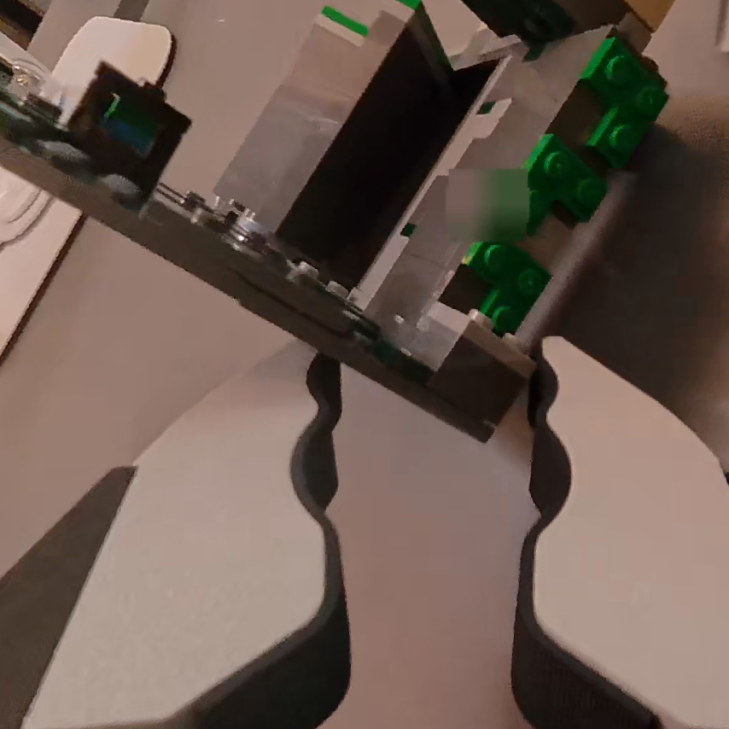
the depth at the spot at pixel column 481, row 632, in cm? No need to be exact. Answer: ~16 centimetres.
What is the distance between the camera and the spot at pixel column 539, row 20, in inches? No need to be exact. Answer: ~5 inches.
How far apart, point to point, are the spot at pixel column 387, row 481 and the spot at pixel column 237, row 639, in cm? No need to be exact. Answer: ~13 centimetres.
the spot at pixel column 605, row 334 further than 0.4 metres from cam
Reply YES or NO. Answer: NO.
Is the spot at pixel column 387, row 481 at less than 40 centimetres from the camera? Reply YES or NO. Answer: YES.
